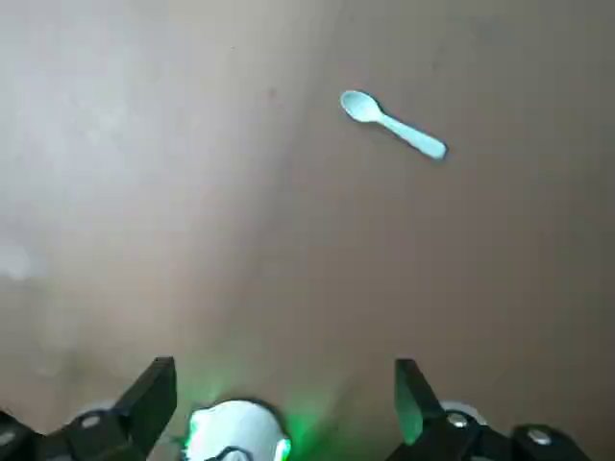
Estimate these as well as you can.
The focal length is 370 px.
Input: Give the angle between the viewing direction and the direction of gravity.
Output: 19 degrees
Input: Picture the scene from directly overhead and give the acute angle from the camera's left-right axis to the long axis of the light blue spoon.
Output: 30 degrees
